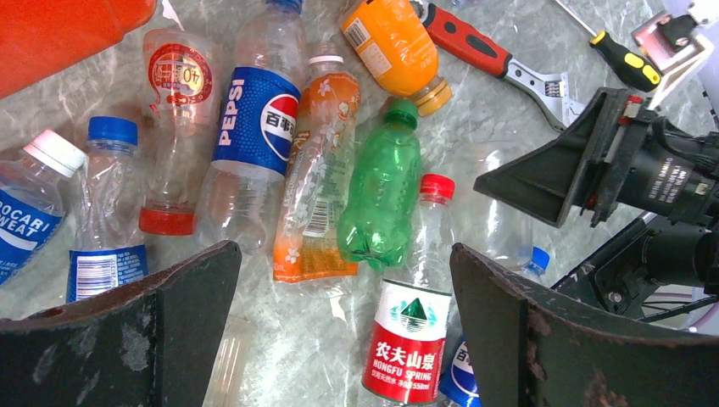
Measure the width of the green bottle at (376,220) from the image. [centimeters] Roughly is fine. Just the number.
6
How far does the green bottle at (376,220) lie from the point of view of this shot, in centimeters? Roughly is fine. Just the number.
28
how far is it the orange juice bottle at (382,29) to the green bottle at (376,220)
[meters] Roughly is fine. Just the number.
0.16
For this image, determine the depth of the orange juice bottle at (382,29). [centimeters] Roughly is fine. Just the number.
31
